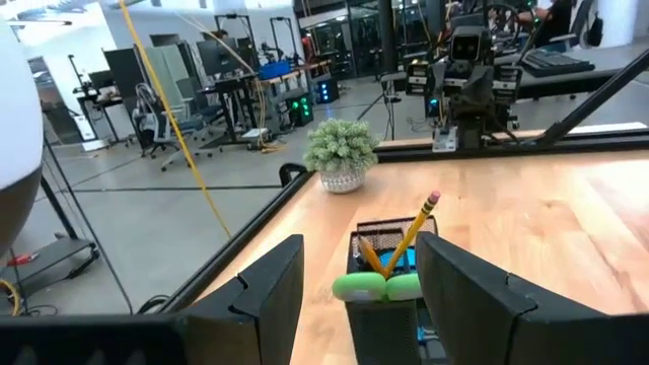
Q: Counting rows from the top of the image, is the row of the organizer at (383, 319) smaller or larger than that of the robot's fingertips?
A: larger
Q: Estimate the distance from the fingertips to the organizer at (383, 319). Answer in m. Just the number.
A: 0.139
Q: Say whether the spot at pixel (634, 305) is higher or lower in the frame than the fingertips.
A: lower
